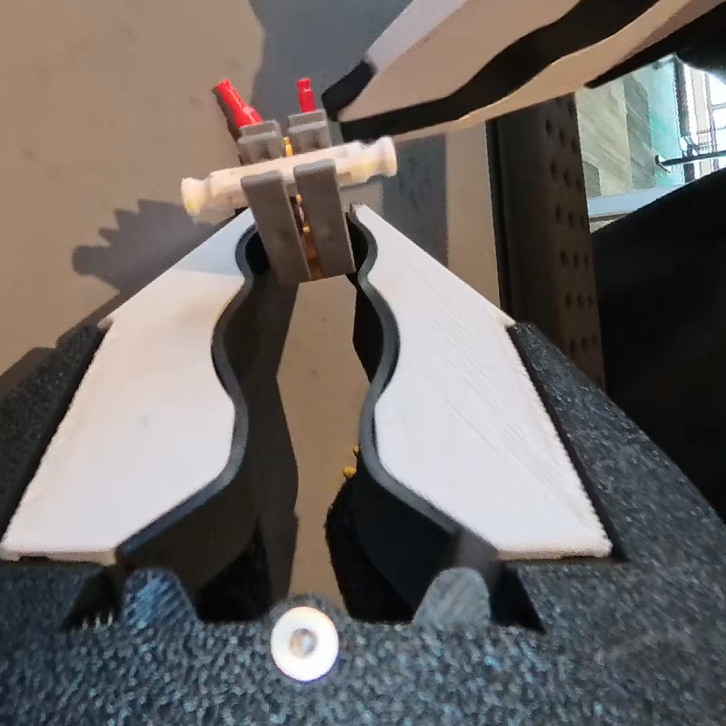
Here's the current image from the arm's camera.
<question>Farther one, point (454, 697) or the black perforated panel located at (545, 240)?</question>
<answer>black perforated panel located at (545, 240)</answer>
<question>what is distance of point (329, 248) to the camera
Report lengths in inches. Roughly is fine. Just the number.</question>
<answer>4</answer>
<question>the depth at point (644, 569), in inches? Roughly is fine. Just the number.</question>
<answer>3</answer>
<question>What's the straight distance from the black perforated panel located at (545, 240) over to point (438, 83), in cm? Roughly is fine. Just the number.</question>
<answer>17</answer>
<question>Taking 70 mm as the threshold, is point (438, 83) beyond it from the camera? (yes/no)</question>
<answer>yes</answer>
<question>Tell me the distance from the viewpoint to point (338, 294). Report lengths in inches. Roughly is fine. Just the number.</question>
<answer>7</answer>
